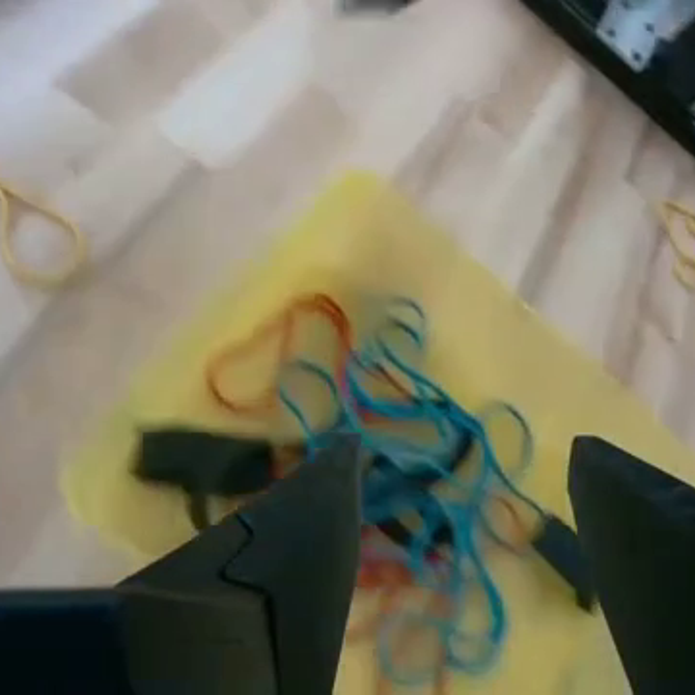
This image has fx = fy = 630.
How much should the hand move in the plane at right angles to the fingers to point right at the yellow tray at (141, 508)?
Left 11.9 cm, then down 8.8 cm

Distance from the jaw tips to the yellow tray at (141, 508) along the approach axis?
11.6 cm

